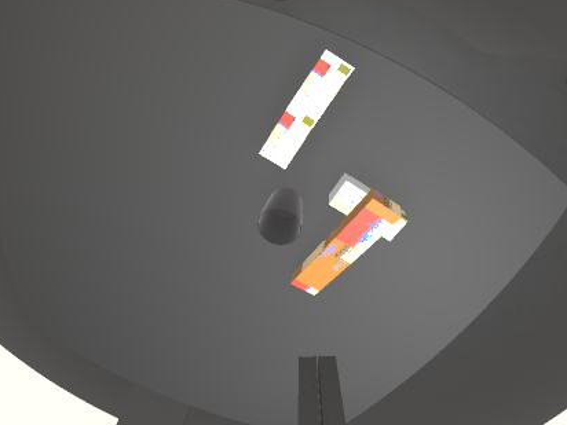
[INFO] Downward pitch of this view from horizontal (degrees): 60
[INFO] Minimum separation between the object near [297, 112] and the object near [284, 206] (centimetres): 4.5
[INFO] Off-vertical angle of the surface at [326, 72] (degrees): 90
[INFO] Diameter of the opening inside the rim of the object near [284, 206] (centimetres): 5.2
